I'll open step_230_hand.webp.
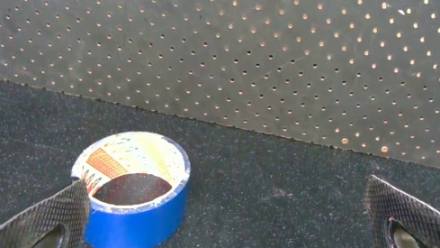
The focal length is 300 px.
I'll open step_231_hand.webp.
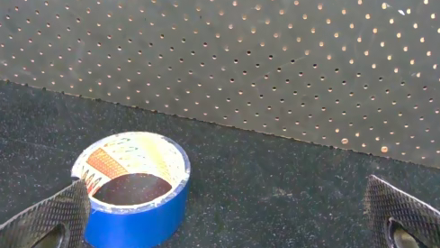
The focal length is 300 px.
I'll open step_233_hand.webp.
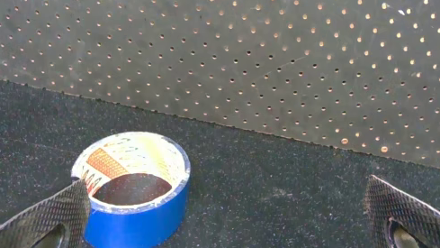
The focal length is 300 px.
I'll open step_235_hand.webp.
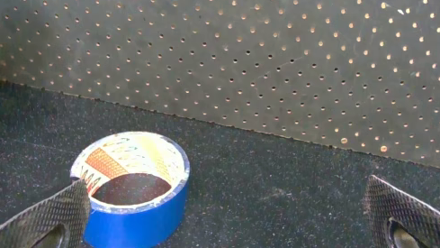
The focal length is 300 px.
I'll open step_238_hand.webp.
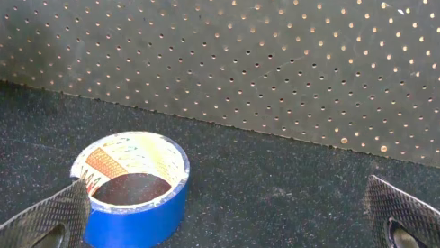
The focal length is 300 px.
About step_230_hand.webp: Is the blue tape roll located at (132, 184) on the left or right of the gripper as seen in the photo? left
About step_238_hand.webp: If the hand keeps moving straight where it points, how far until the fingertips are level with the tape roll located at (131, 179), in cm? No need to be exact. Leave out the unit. 14
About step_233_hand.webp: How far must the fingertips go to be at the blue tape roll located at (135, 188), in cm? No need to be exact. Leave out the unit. 21
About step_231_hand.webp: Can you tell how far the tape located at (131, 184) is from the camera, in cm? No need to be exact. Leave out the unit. 28
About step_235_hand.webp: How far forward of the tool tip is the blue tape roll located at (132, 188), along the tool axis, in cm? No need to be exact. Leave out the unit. 13
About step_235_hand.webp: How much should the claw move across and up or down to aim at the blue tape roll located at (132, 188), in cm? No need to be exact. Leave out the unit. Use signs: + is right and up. [-9, -14]
